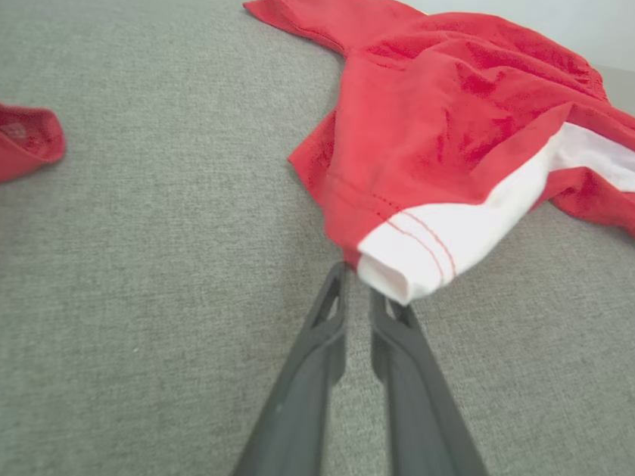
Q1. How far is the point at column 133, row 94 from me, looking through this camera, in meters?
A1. 0.19 m

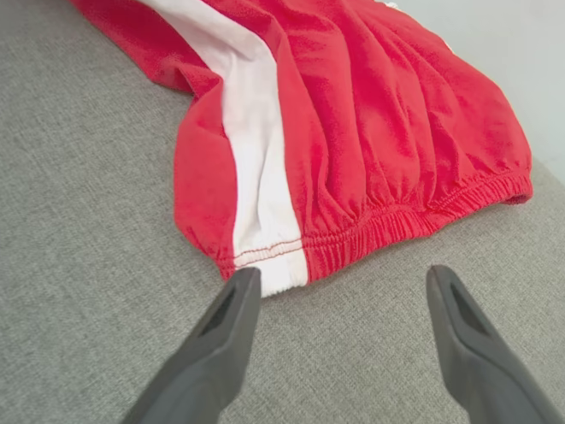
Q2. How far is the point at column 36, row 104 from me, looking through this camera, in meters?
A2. 0.19 m

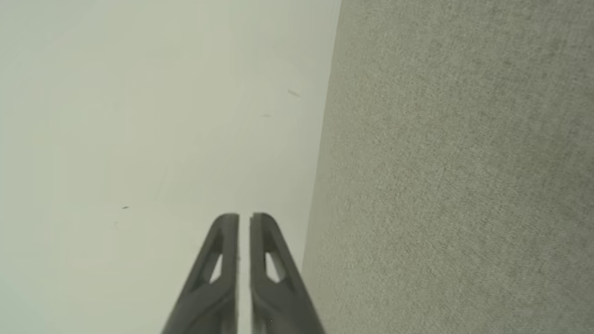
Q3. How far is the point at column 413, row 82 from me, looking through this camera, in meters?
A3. 0.23 m

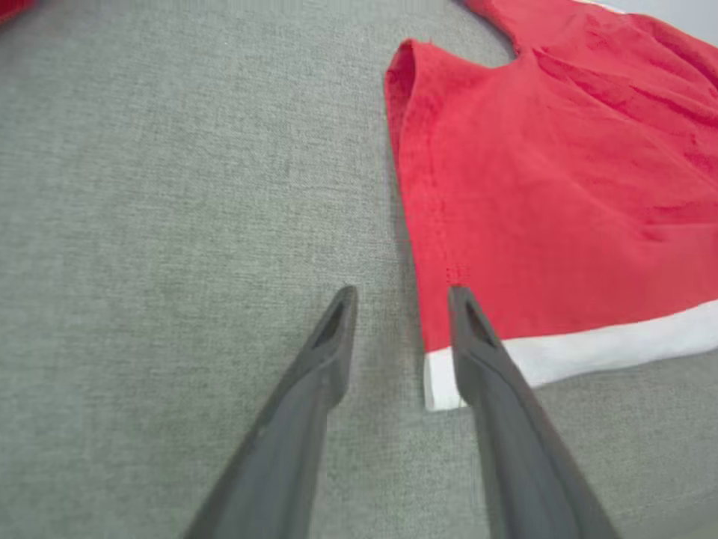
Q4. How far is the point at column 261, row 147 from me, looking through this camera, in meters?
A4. 0.14 m

